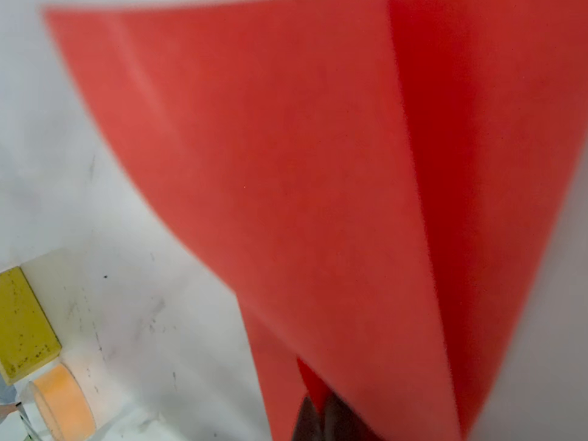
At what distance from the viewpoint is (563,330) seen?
0.188 feet

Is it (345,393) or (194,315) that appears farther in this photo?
(194,315)

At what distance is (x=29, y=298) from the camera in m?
0.28

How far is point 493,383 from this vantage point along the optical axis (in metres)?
0.07

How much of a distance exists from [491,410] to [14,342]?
28.6 cm

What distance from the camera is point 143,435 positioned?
223 mm

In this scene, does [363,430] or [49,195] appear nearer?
[363,430]

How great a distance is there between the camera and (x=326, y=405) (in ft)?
0.29

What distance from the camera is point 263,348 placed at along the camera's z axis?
0.376ft

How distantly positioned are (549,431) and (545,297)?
2.3 centimetres

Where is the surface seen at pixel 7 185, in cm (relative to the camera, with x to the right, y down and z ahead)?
(-15.7, -1.9, 23.5)

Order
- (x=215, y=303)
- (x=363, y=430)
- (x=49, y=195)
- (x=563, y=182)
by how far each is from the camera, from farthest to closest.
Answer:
(x=49, y=195), (x=215, y=303), (x=363, y=430), (x=563, y=182)

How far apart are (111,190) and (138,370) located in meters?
0.09

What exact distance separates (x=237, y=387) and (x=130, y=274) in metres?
0.06

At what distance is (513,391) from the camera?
0.221ft

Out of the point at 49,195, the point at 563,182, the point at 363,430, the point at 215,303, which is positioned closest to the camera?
the point at 563,182

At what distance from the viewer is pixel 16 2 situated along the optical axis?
0.469ft

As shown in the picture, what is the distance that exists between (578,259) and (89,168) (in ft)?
0.49

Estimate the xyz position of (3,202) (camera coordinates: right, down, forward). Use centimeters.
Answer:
(-17.2, -1.1, 25.6)

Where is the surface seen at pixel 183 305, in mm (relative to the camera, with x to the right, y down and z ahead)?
(-36, 25, 139)

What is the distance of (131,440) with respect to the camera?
24.2 cm

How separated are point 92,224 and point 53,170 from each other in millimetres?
31
